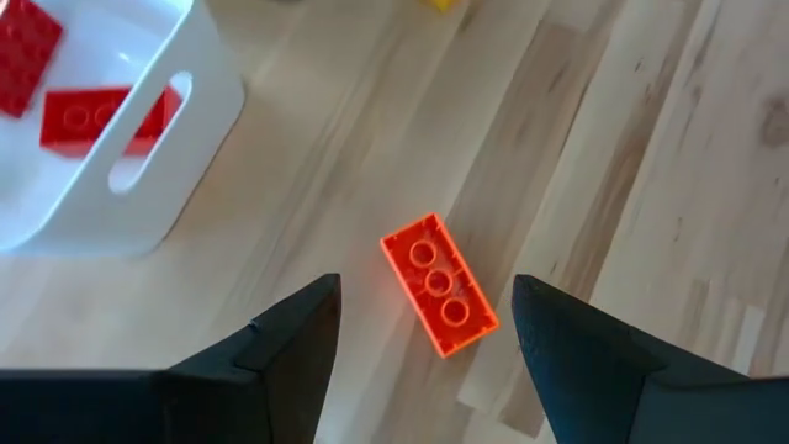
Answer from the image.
### Side offset from my fingertips to the orange-red block near <439, 284>?
1.0cm right.

### Please estimate how far the orange-red block near <439, 284> lies ahead of the gripper tips along its pointing axis.
About 7.6cm.

